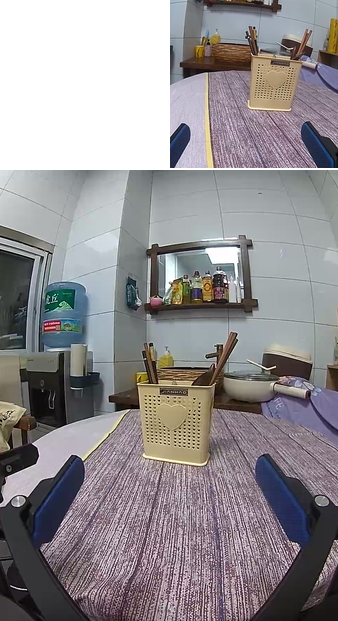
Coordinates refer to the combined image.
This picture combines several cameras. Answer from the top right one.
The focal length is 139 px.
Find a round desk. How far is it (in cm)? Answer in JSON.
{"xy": [268, 158], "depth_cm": 22.4}
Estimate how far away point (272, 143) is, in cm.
26.4
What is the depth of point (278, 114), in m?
0.382
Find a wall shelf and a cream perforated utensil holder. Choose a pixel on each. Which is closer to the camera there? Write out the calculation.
Wall shelf: at (243, 3), depth ≈ 115.7 cm
Cream perforated utensil holder: at (274, 81), depth ≈ 37.2 cm
Depths: 37.2 < 115.7
Closer to the camera: cream perforated utensil holder
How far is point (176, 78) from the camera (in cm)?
106.0
